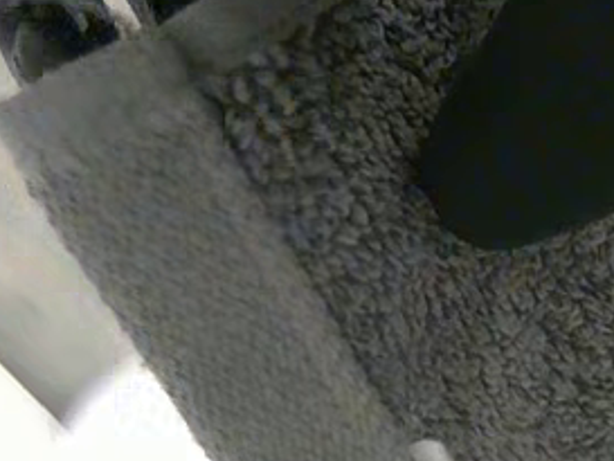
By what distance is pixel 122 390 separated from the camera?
706mm

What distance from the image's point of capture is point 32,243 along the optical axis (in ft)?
2.297

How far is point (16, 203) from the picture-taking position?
0.687 metres

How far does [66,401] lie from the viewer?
2.427 feet

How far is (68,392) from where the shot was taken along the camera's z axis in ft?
2.428
